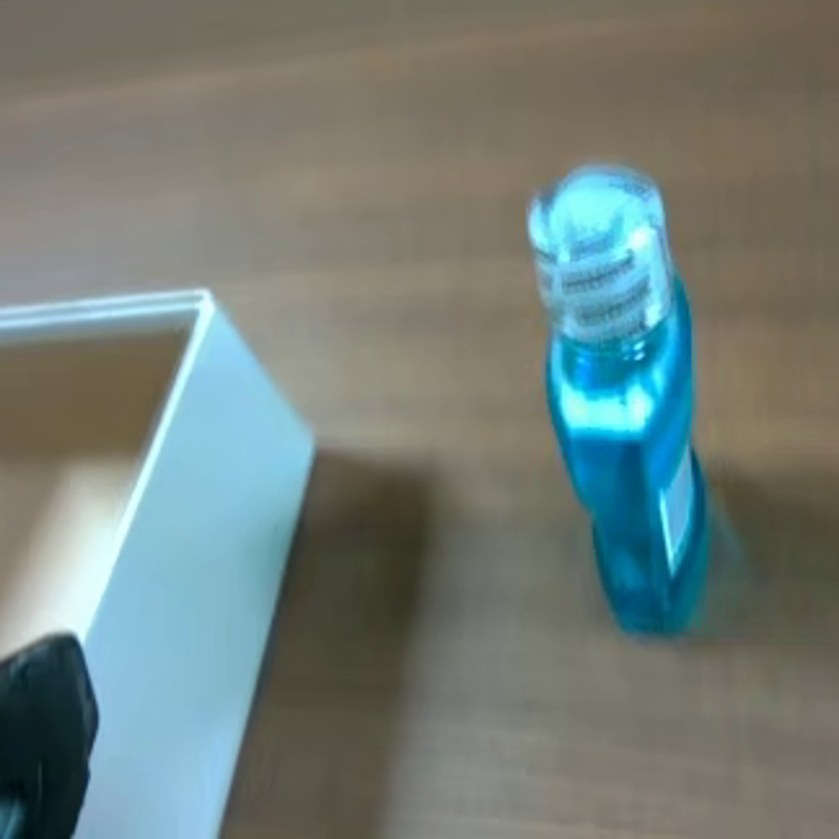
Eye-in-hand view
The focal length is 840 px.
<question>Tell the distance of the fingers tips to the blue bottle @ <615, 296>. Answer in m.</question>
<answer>Estimated at 0.113 m.</answer>
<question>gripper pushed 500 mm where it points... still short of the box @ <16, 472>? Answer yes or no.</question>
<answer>No</answer>
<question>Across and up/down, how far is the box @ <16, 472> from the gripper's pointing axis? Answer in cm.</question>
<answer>You'd move 25.1 cm left and 14.7 cm down.</answer>
